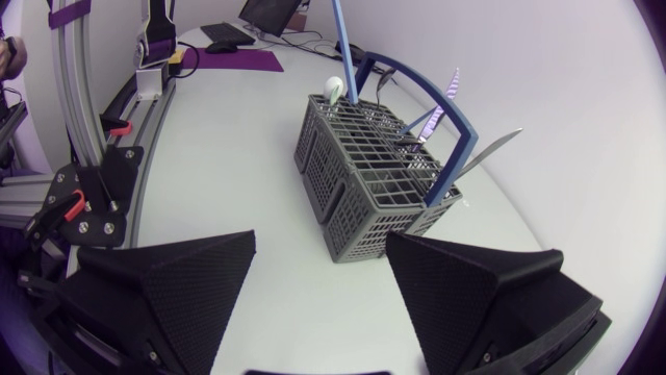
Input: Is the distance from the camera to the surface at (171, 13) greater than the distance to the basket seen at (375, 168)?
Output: yes
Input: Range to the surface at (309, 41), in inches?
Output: 47.9 in
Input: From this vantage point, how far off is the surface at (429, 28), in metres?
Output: 0.796 m
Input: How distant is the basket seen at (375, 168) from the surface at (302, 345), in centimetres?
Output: 20.9 cm
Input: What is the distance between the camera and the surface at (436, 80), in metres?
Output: 0.818 m
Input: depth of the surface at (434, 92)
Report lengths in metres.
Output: 0.211 m
